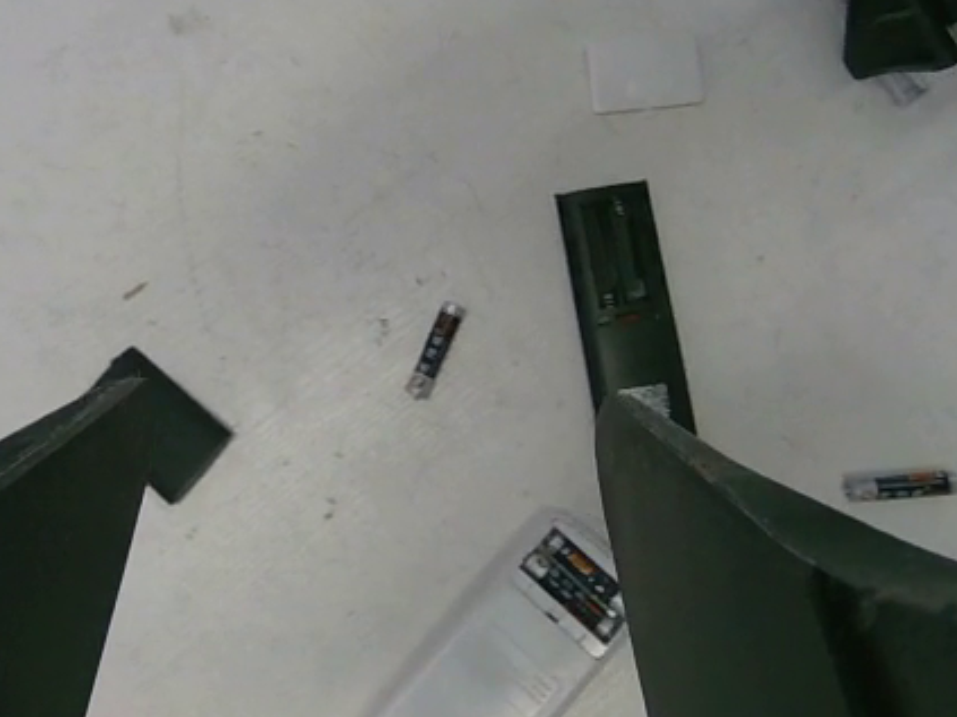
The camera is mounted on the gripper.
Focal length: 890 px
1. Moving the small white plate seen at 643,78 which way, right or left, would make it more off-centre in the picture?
right
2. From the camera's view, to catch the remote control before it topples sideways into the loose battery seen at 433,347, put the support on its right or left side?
left
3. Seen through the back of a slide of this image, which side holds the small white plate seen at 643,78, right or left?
left
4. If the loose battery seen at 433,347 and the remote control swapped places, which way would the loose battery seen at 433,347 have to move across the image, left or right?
right
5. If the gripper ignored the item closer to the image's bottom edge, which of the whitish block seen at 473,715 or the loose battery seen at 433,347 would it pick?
the loose battery
